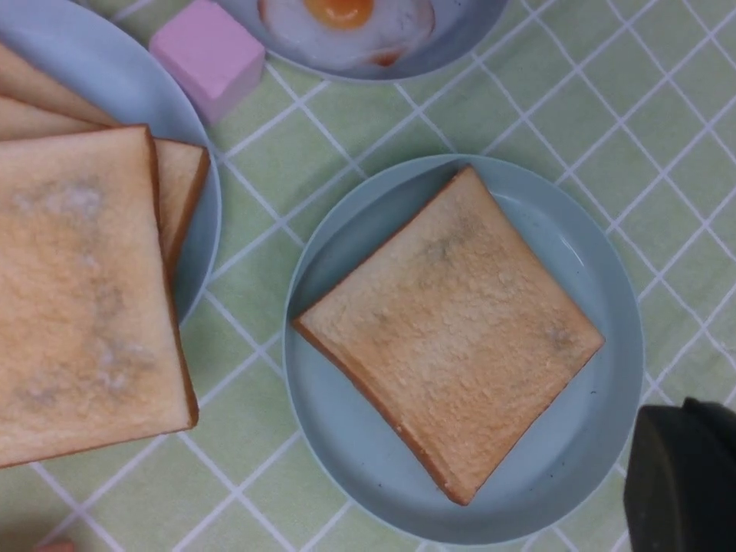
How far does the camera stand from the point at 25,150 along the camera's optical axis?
0.263 metres

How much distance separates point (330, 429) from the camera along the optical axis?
0.318 m

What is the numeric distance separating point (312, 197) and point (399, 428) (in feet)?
0.390

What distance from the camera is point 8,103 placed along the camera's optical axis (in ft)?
0.911

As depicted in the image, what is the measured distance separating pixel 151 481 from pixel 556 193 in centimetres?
23.5

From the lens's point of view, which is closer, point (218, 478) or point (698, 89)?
point (218, 478)

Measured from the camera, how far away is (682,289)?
1.268 ft

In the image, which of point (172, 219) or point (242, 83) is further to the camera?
point (242, 83)

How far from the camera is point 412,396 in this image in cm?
31.3

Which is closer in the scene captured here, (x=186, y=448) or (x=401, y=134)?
(x=186, y=448)

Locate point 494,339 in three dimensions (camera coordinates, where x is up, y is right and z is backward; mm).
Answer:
(-30, 60, -328)

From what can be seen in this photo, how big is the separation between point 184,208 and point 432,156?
120 mm

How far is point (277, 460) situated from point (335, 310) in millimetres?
73

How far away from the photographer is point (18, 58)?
0.299m

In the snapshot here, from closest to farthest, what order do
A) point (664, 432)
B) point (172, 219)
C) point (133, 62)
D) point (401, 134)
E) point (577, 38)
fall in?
point (664, 432) → point (172, 219) → point (133, 62) → point (401, 134) → point (577, 38)

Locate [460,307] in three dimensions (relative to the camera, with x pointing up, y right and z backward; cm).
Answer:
(-1.5, 4.4, -32.5)

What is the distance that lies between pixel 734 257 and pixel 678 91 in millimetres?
106

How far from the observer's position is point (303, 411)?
0.308 metres

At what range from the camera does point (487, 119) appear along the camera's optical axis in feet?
1.228

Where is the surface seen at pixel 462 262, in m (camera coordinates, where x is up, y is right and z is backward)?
(0.006, 0.045, -0.329)

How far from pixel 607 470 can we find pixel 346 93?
22.8cm

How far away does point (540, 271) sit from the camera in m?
0.340

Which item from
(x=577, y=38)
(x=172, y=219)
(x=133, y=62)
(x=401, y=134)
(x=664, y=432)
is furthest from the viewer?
(x=577, y=38)
